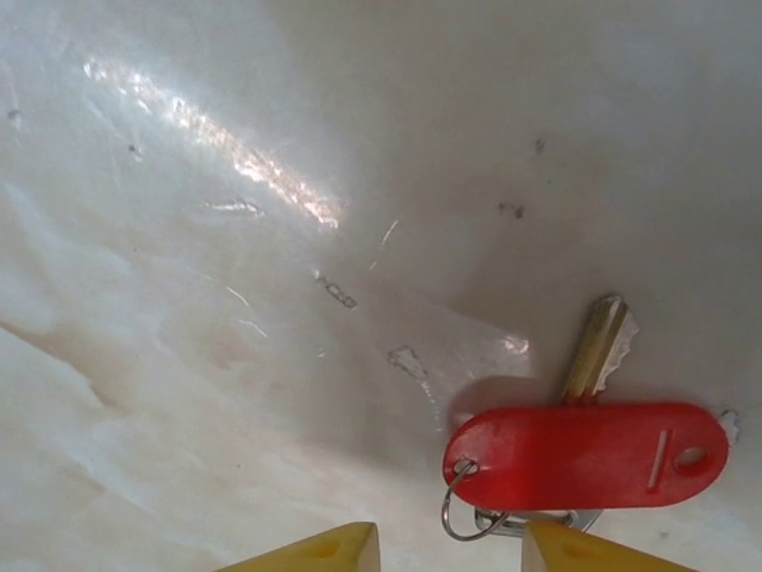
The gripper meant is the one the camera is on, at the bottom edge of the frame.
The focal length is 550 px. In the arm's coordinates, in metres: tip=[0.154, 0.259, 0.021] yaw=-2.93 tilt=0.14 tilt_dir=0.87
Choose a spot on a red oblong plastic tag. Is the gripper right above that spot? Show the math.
Red oblong plastic tag: at (587, 456)
Going straight down, the gripper lands at: (454, 521)
Offset right in the image ≈ 0.022 m
Offset up in the image ≈ 0.014 m
Image right, in the arm's axes = (cos(yaw), sin(yaw)) = (cos(-2.93), sin(-2.93)) = (-0.978, -0.210)
Image up, in the arm's axes = (-sin(yaw), cos(yaw)) = (0.210, -0.978)
Move = offset right × image right + offset up × image up = 0.022 × (-0.978, -0.210) + 0.014 × (0.210, -0.978) = (-0.019, -0.018) m
Target = tip + move = (0.154, 0.259) + (-0.019, -0.018) = (0.135, 0.241) m
Length of the move = √((-0.019)² + (-0.018)²) = 0.026 m
Lined up (within 0.02 m)? 0.026 ≥ 0.02, so no
